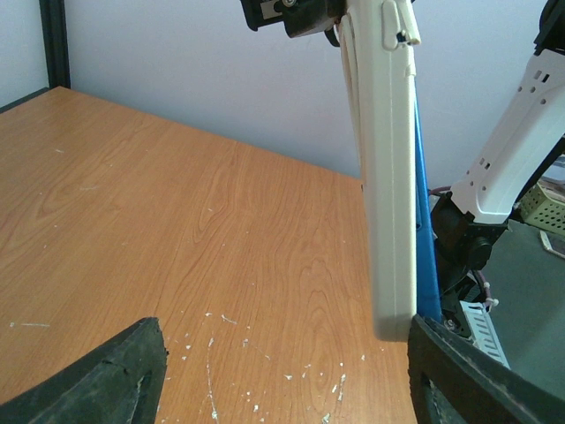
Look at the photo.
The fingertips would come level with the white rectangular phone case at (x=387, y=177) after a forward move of 1.0 cm.
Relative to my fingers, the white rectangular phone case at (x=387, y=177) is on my right.
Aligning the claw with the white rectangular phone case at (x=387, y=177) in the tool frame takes 2.6 cm right and 4.4 cm up.
